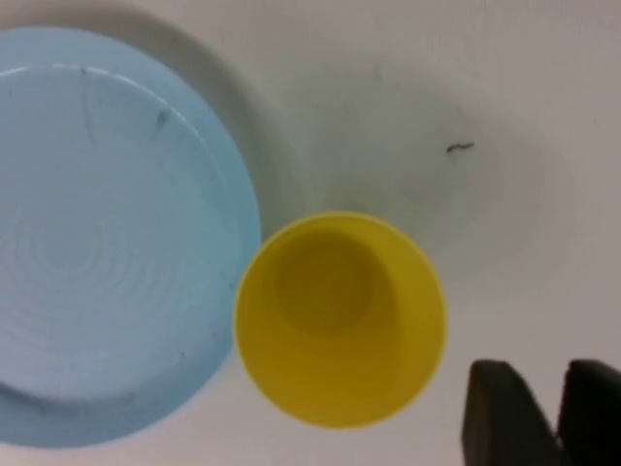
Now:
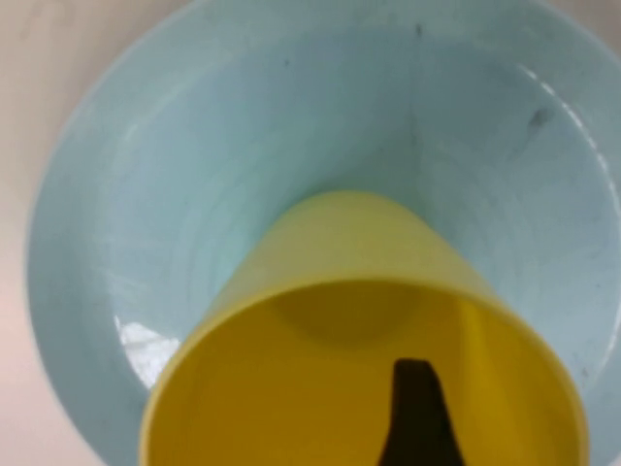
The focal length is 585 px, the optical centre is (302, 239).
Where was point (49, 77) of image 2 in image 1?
out of view
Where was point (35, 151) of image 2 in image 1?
out of view
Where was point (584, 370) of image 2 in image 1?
hidden
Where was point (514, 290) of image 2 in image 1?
[185, 239]
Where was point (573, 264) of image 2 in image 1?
[221, 219]
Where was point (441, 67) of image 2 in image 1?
[106, 95]
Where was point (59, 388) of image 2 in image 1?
out of view
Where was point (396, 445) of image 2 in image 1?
on the gripper
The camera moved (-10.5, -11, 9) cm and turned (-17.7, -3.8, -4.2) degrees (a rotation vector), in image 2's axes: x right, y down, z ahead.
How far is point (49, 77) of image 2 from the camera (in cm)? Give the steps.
In image 1: out of view, so can't triangulate
Estimated depth ≈ 18.1 cm
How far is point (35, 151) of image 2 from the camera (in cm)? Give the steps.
In image 1: out of view, so can't triangulate
Estimated depth ≈ 18.7 cm
